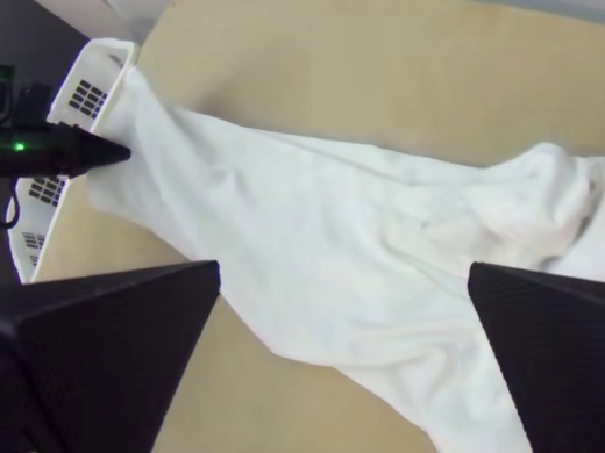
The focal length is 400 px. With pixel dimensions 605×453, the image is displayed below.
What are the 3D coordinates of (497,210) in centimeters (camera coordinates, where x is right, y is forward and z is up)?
(13.4, 25.4, 0.8)

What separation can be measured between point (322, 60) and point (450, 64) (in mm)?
148

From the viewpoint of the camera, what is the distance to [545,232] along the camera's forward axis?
0.767 ft

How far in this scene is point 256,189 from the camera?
1.327 ft

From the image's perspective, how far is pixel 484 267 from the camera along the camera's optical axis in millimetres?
94

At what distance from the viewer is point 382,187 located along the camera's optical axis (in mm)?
336

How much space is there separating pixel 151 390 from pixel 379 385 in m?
0.261

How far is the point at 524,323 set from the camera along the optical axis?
75 millimetres

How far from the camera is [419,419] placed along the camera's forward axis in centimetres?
28.2

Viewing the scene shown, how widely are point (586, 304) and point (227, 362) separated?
385 millimetres

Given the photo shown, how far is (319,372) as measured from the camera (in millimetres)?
341

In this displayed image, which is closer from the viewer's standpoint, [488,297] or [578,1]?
[488,297]

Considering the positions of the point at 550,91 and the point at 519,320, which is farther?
the point at 550,91

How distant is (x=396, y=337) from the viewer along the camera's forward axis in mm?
303

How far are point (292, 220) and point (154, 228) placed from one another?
0.193 metres

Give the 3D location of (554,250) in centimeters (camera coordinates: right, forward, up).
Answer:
(17.4, 24.0, -2.2)

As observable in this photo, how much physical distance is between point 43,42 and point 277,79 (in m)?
1.323

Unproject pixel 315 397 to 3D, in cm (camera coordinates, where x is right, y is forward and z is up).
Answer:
(0.9, 33.7, -15.5)

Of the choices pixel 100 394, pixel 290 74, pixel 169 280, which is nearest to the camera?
pixel 100 394

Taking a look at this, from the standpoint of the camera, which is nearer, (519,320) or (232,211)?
(519,320)

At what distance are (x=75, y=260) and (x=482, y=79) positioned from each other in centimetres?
65.2

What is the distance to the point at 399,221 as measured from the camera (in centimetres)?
32.1

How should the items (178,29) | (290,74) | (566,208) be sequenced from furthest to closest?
1. (178,29)
2. (290,74)
3. (566,208)
